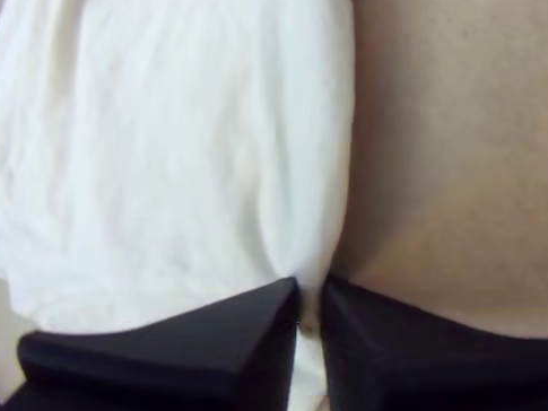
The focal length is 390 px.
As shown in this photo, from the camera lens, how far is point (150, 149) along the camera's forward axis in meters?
0.136

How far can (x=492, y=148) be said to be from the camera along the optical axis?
0.277ft

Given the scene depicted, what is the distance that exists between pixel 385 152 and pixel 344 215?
0.79 inches

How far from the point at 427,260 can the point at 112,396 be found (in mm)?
85

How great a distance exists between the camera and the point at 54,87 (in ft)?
0.531

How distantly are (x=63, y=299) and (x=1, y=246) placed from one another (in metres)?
0.096

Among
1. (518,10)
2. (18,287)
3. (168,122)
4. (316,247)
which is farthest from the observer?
(18,287)

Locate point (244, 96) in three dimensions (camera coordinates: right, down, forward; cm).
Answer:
(-0.9, -3.2, 11.2)

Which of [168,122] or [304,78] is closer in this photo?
[304,78]

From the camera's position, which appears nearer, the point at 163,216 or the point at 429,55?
the point at 429,55

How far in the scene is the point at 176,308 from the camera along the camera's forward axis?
5.77 inches

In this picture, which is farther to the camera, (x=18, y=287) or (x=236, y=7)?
(x=18, y=287)

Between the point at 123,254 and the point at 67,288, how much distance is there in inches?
2.40

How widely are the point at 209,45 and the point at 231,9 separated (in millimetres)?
14

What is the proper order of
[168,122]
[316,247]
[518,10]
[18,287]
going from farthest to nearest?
[18,287] > [168,122] > [316,247] > [518,10]

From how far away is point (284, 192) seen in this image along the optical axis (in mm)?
108

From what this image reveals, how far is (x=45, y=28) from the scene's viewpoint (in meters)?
0.160

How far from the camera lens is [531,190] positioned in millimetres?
81

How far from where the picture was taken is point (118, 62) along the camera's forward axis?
0.447 feet

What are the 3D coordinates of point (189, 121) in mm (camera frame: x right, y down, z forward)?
(-28, -28, 125)

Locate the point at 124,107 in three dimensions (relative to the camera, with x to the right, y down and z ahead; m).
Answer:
(-0.058, -0.037, 0.139)

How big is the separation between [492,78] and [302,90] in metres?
0.049

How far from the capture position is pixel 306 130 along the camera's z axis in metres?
0.100
